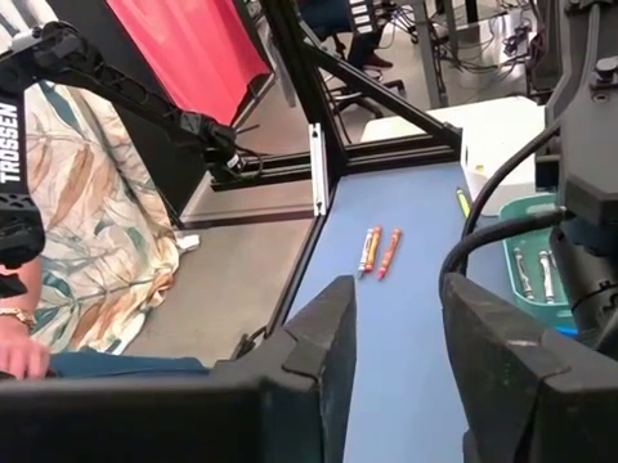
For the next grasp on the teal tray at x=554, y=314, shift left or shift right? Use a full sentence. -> Compared with the jaws, the teal tray at x=554, y=314 is off to the right.
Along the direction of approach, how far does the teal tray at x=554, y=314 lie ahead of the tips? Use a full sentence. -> The remaining forward travel before the fingers are even with the teal tray at x=554, y=314 is 23.4 centimeters.
